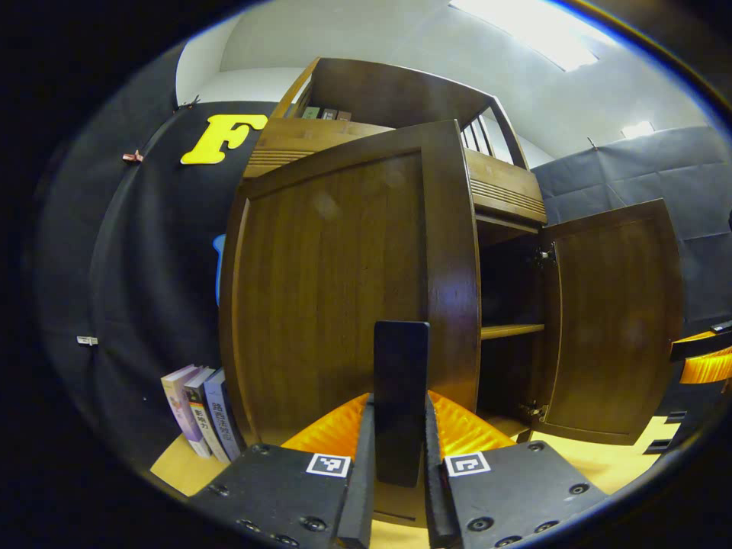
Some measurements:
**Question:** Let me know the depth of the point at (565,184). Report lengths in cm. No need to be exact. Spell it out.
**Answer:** ninety-one centimetres

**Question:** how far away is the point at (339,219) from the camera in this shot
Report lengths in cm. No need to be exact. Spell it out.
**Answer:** eighteen centimetres

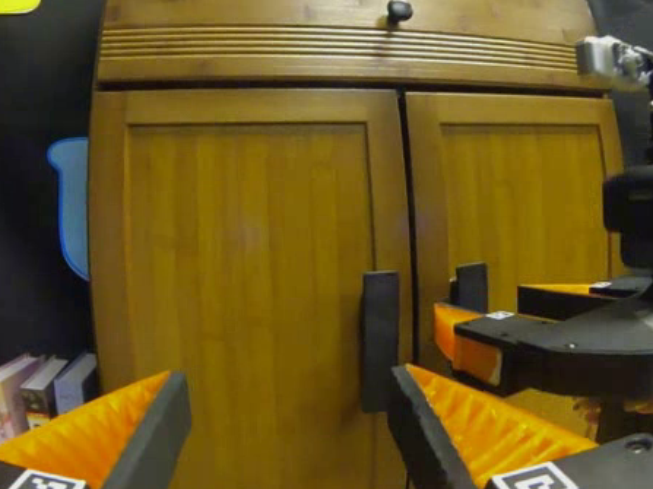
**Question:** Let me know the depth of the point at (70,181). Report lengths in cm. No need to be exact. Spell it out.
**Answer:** seventy-seven centimetres

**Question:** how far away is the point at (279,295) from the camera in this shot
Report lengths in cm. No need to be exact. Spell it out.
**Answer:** forty-one centimetres

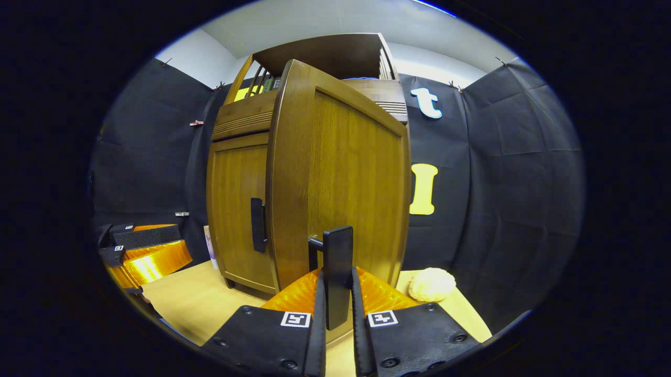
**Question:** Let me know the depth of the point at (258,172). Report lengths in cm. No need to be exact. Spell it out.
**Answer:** thirty-seven centimetres

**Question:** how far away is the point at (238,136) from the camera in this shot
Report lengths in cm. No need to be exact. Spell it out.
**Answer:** thirty-eight centimetres

